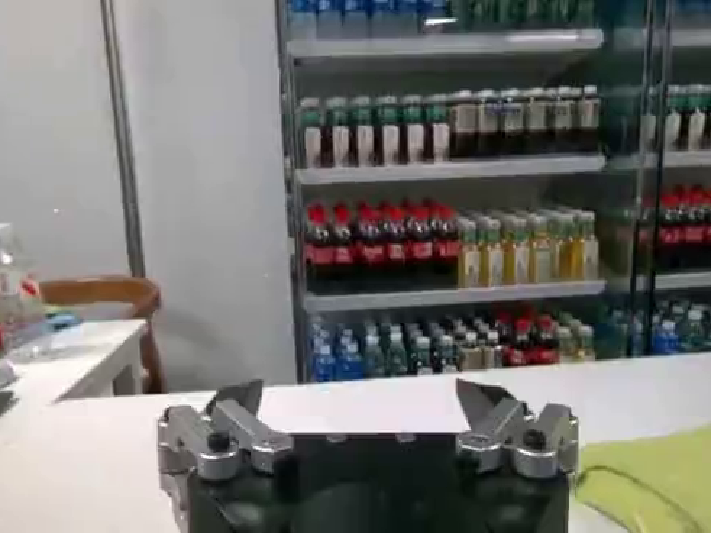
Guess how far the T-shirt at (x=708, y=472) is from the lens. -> 42.6 cm
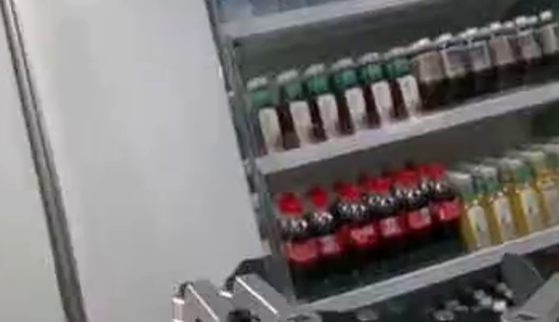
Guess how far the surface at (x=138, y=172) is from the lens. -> 182.5 cm
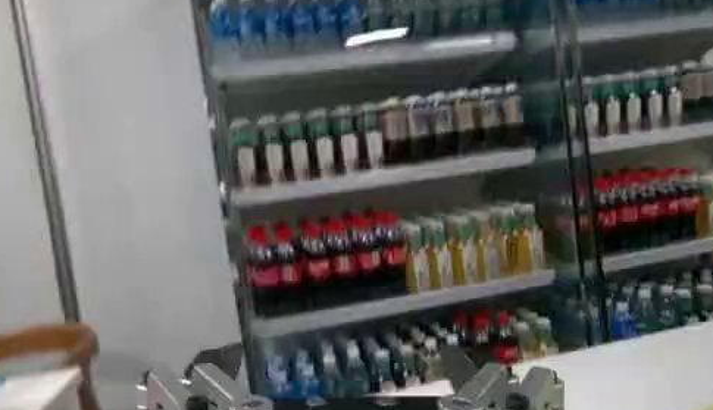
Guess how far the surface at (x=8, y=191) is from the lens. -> 164.5 cm
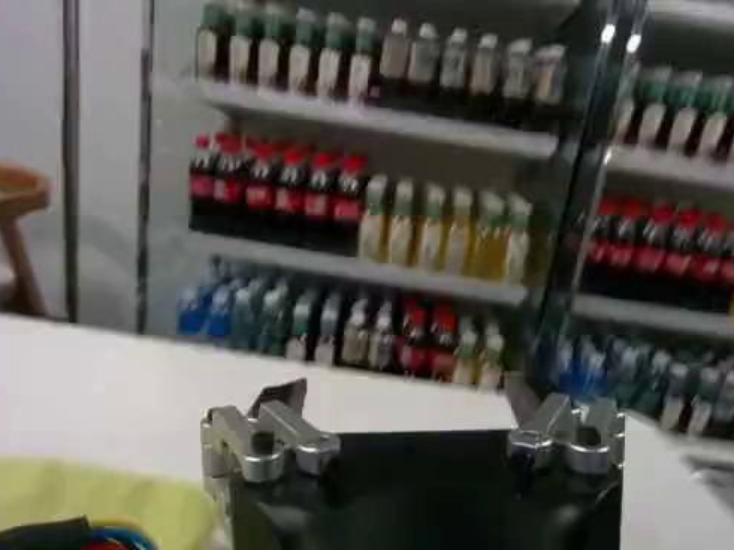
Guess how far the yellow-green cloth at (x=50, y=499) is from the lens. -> 30.3 cm
